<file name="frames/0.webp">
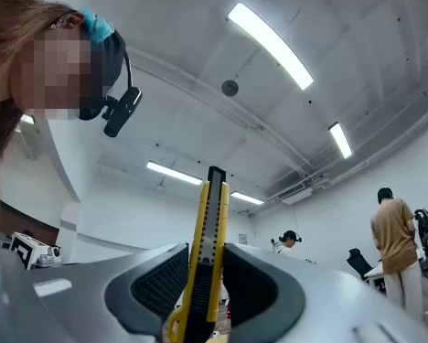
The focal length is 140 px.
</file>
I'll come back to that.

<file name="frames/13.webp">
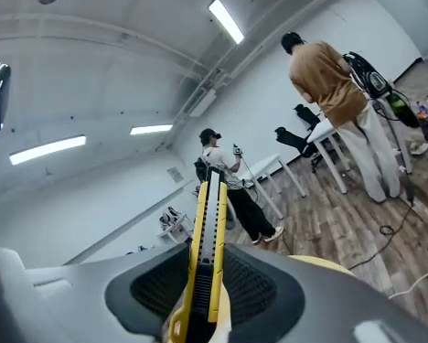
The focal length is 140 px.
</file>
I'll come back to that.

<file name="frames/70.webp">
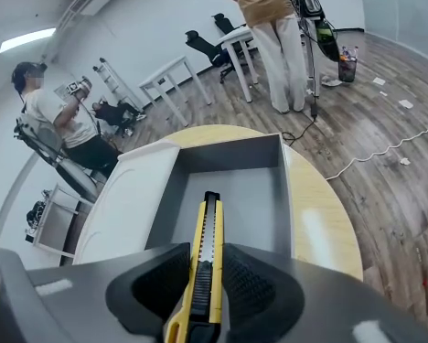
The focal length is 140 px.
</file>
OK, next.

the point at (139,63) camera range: 2.4 m
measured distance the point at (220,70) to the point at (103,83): 2.8 m
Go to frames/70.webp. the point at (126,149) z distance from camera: 2.2 m
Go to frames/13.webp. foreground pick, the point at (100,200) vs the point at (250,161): the point at (100,200)
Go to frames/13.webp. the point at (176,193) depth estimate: 3.9 m
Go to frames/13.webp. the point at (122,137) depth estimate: 2.9 m
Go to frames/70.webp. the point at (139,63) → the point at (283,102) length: 3.2 m
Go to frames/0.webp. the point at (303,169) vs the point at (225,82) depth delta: 1.9 m
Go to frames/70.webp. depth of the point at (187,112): 1.9 m
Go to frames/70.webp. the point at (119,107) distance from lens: 2.5 m
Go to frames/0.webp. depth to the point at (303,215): 3.5 m
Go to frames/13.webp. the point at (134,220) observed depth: 2.7 m
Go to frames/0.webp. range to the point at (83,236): 2.0 m
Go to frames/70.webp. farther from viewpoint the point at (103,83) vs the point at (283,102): the point at (103,83)
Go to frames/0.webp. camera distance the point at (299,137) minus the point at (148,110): 0.7 m
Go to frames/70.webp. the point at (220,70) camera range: 2.4 m
